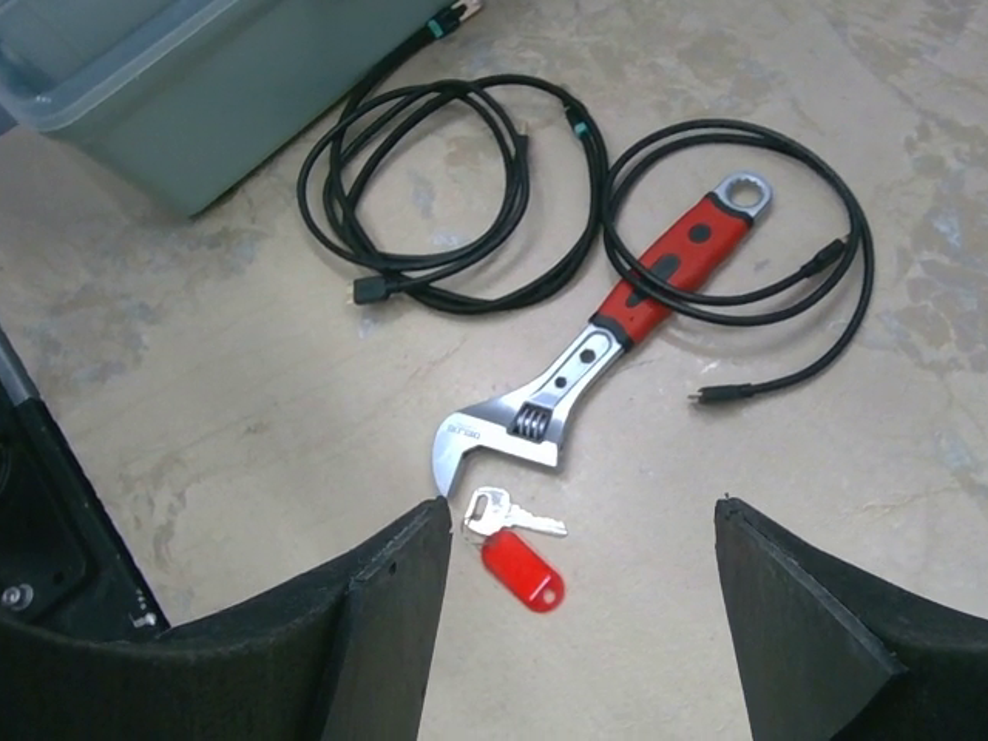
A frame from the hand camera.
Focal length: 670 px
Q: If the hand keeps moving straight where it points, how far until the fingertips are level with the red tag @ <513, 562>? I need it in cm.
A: 8.1
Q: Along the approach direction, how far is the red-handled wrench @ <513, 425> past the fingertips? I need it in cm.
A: 14.2
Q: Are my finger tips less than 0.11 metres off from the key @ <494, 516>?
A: No.
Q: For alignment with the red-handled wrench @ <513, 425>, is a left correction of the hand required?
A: Yes.
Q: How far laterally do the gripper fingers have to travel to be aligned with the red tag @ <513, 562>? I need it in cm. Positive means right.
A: -3.7
